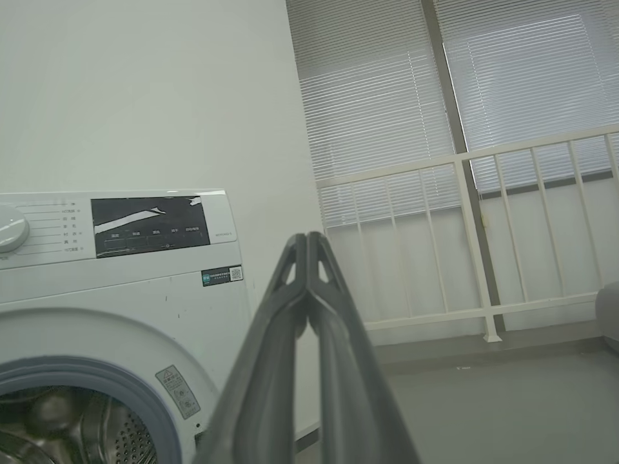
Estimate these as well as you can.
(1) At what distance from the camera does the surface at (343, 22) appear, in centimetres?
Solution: 152.1 centimetres
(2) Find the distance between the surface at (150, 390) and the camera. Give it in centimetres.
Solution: 43.7 centimetres
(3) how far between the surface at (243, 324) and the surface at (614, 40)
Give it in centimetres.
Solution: 196.0 centimetres
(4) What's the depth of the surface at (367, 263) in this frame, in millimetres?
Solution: 1627 millimetres
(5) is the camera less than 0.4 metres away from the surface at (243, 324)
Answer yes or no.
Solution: No
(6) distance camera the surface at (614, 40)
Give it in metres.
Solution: 1.298 metres
